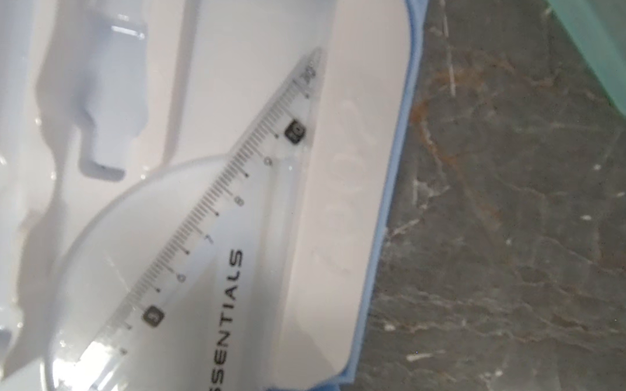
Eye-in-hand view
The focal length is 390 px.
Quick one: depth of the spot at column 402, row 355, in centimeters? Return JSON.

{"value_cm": 10.7}

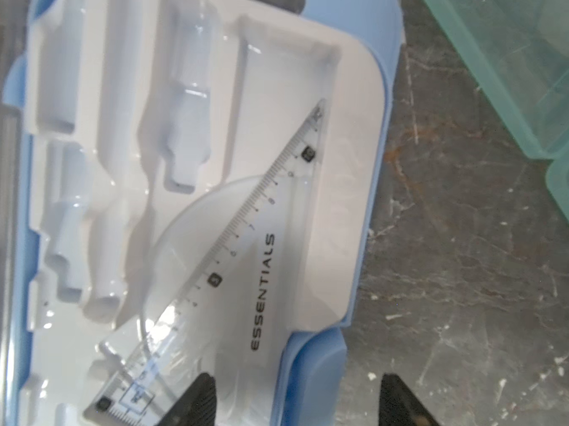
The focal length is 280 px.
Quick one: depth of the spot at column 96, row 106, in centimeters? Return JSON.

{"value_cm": 8.0}

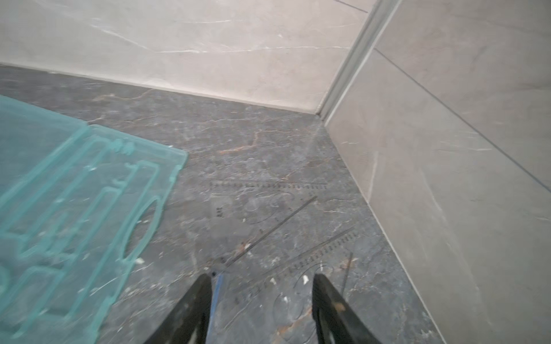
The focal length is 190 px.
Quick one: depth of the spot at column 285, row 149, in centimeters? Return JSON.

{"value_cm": 41.7}

